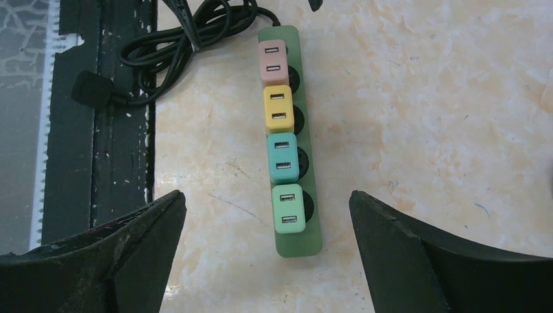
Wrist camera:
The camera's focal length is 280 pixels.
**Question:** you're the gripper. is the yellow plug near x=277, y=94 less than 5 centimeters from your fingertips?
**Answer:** No

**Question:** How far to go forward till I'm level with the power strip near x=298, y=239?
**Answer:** 3.7 centimeters

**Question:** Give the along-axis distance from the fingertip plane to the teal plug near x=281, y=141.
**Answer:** 8.7 centimeters

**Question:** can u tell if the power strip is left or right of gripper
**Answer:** Right

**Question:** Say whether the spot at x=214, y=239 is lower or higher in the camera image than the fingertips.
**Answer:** Lower

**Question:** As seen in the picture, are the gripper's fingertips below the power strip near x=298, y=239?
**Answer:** No

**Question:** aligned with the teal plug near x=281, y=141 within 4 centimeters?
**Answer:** No

